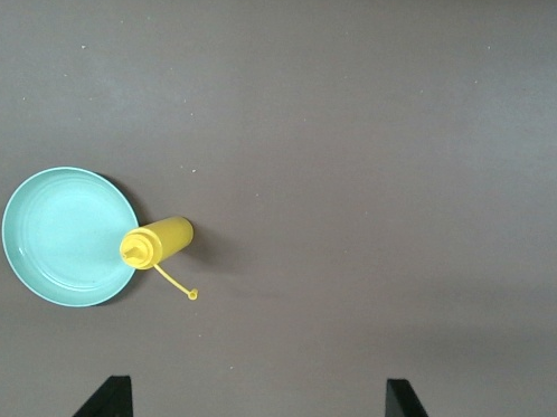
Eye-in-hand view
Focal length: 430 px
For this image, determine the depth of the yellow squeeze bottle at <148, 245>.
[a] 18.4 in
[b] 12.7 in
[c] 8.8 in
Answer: a
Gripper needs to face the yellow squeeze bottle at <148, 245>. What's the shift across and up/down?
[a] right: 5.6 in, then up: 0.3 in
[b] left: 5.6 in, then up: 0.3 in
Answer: b
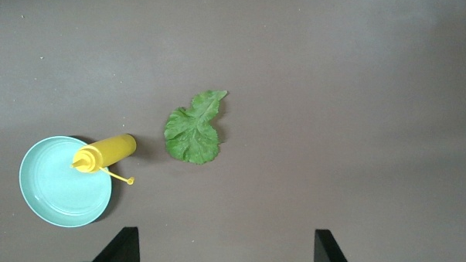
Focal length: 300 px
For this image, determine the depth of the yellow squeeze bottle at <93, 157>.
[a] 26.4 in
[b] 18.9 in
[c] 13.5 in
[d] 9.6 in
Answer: b
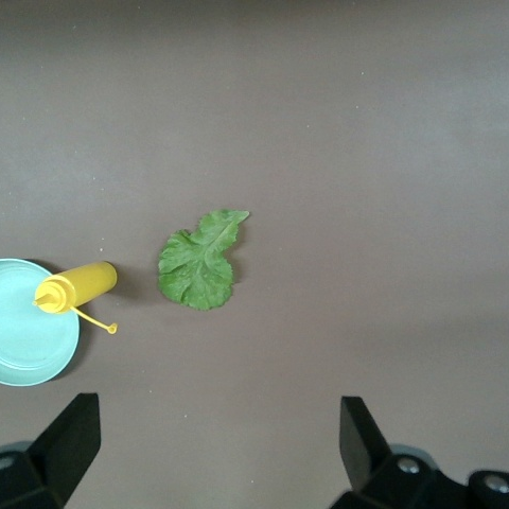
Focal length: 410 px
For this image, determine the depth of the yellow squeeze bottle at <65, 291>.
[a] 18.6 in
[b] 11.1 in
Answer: a
